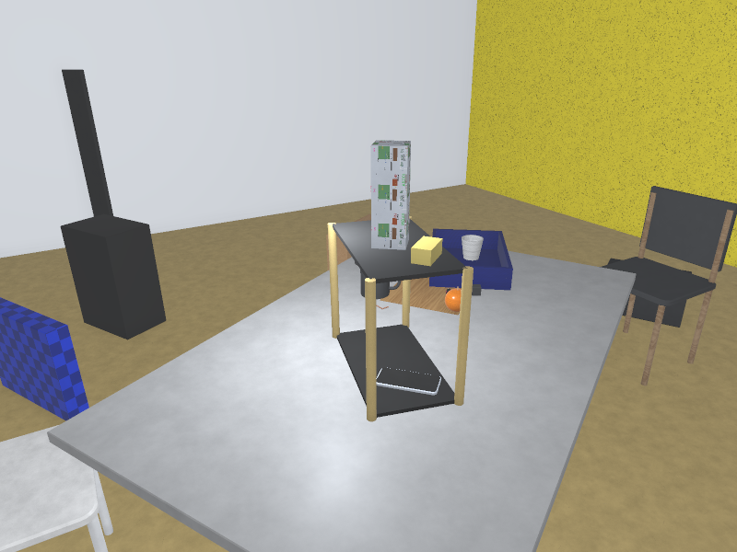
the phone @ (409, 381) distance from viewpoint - 1.22 meters
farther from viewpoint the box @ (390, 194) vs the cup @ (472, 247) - The cup
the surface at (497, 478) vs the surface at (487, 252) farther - The surface at (487, 252)
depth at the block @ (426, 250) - 1.05 meters
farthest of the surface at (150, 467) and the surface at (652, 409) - The surface at (652, 409)
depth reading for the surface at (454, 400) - 1.16 meters
